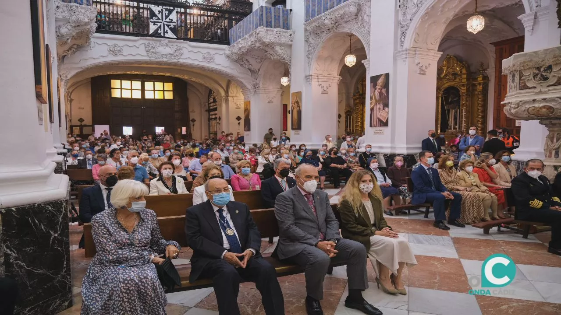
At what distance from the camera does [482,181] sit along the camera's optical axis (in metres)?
7.32

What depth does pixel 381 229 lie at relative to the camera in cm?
396

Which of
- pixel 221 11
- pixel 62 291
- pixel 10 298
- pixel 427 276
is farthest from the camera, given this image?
pixel 221 11

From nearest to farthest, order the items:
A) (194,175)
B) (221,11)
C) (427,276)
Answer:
(427,276) < (194,175) < (221,11)

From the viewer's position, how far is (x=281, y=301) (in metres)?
3.04

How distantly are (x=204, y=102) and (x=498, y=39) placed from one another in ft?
63.8

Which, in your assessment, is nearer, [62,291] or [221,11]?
[62,291]

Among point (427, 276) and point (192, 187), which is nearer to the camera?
point (427, 276)

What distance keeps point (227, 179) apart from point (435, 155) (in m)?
4.81

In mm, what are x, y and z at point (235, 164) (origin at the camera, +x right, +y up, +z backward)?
(-1298, -194, -11055)

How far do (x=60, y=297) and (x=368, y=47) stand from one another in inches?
432

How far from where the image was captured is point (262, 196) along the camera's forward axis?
5.29m

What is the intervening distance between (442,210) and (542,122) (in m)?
2.13

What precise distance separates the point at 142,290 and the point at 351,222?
79.9 inches

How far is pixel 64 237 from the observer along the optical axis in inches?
121

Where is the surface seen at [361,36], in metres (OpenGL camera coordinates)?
(2.55, 3.81, -12.20)

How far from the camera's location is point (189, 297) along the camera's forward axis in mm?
3641

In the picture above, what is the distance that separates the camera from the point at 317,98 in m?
15.0

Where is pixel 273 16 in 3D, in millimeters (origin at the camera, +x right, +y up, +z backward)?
(-274, 5695, -15562)

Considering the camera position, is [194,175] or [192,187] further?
[194,175]

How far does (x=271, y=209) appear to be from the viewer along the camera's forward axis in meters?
4.10

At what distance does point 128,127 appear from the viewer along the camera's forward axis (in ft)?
83.0

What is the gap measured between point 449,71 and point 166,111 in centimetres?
1849
